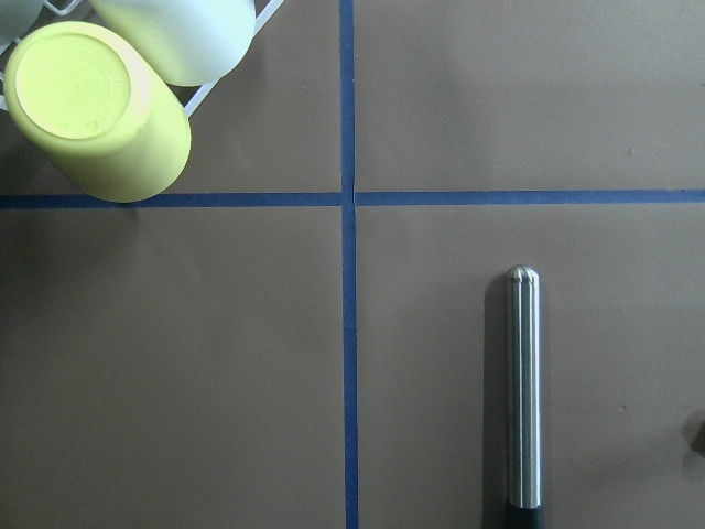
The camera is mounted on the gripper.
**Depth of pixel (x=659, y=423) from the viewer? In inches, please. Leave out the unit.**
15.2

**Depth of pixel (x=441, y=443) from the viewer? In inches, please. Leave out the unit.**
15.1

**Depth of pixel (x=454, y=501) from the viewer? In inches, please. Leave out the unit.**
15.2

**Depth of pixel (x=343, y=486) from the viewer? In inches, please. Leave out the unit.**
15.1

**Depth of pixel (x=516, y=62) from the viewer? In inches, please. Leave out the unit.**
14.4

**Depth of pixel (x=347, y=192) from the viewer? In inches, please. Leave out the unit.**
14.5

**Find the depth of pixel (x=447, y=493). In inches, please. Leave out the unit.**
15.2

